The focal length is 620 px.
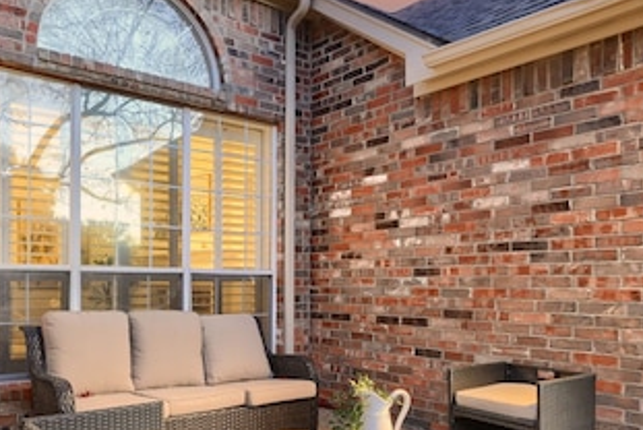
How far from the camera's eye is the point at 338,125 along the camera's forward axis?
555cm

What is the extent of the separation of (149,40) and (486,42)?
246 cm

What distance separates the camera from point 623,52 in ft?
12.9

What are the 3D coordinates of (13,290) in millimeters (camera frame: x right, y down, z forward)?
(-2142, 519, 4011)

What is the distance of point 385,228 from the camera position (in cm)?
503

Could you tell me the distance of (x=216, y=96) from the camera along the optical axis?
5.13 metres

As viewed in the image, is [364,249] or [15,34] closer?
[15,34]

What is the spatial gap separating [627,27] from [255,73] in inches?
109

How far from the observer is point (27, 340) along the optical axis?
12.0 feet

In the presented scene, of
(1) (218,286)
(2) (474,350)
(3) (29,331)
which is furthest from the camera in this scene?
(1) (218,286)

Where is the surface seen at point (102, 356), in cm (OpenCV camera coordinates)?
(-142, 91, 375)

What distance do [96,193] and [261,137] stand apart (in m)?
1.71

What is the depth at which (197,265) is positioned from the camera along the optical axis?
503 centimetres

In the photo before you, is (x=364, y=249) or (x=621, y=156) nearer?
(x=621, y=156)

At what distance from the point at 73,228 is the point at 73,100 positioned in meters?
0.93

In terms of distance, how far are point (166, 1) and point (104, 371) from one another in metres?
2.98

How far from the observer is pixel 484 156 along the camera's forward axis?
4482 mm

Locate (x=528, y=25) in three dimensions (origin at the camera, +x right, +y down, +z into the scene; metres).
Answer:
(1.20, -1.10, 4.08)

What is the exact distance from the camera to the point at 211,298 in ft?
16.8

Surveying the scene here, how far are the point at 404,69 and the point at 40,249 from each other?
3.03 metres

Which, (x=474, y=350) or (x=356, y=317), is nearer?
(x=474, y=350)

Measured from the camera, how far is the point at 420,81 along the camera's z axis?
15.7 ft

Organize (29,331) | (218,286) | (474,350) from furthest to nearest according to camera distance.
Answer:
1. (218,286)
2. (474,350)
3. (29,331)
